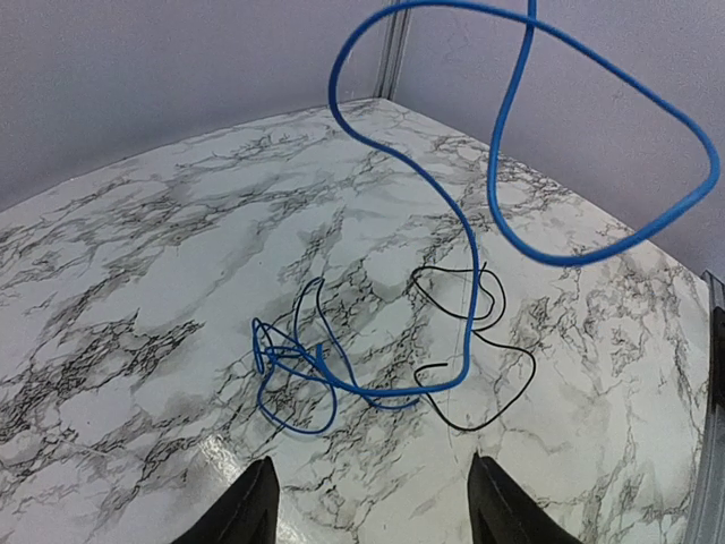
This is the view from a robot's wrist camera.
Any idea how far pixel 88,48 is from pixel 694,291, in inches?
34.0 inches.

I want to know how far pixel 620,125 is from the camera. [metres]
0.488 metres.

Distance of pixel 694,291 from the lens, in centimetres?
41.0 centimetres.

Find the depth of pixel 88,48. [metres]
0.319 metres.

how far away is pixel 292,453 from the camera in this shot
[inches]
8.1 inches.

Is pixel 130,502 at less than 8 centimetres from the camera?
No.

